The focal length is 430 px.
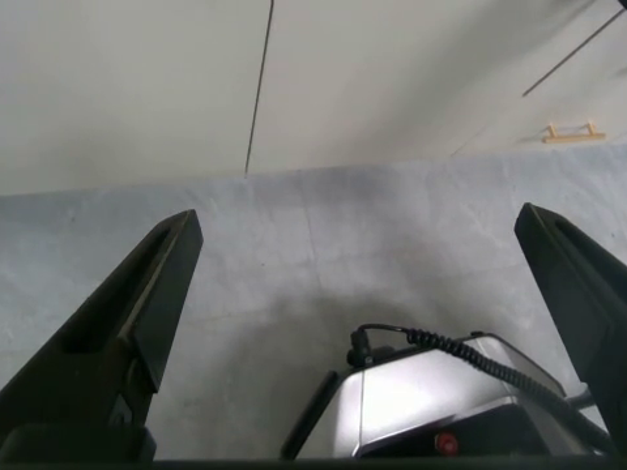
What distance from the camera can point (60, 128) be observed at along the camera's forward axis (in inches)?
19.28

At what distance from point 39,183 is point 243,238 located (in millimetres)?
327

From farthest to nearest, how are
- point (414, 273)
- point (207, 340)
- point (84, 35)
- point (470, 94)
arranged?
point (414, 273) > point (207, 340) > point (470, 94) > point (84, 35)

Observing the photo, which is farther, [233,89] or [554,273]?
[233,89]

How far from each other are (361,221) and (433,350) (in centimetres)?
35.3

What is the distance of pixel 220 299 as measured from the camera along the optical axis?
756 mm

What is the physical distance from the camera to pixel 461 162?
96.6 centimetres

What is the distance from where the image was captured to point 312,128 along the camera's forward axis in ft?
2.02

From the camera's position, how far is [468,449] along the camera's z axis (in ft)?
1.79

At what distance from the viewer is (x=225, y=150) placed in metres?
0.62

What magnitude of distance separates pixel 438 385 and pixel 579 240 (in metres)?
0.47

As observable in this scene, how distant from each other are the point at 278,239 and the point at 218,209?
124mm

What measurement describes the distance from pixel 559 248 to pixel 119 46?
400mm

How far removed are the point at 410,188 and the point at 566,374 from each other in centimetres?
52.1

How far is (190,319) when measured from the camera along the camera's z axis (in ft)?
2.42

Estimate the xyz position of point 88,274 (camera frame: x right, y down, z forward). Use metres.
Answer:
(-0.374, 0.066, 0.713)

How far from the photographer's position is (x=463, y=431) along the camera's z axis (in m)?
0.55

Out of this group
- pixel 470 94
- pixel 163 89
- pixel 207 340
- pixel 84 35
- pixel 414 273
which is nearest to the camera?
pixel 84 35

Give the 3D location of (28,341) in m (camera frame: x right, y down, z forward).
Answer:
(-0.444, 0.165, 0.667)

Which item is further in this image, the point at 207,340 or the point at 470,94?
the point at 207,340

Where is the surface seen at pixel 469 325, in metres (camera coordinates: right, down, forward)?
(0.312, 0.183, 0.844)

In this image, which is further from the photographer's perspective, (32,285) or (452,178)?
(452,178)

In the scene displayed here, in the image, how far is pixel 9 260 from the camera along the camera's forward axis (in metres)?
0.69
